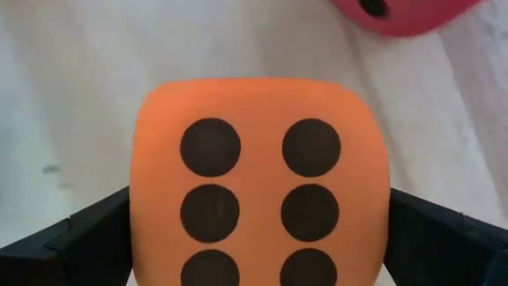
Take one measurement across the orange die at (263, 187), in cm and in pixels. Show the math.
Physical span ≈ 7.4 cm
Opposite edges: (130, 187), (389, 187)
Span in pixels = 389 − 130 = 259 px
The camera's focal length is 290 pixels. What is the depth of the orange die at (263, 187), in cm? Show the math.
Distance = focal length × physical span / span in pixels = 290 × 7.4 / 259 = 8.3 cm
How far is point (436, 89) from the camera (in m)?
0.159
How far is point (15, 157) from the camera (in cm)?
17.8
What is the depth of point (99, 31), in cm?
17.0
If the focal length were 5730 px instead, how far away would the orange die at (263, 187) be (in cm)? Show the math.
Distance = focal length × physical span / span in pixels = 5730 × 7.4 / 259 = 163.7 cm
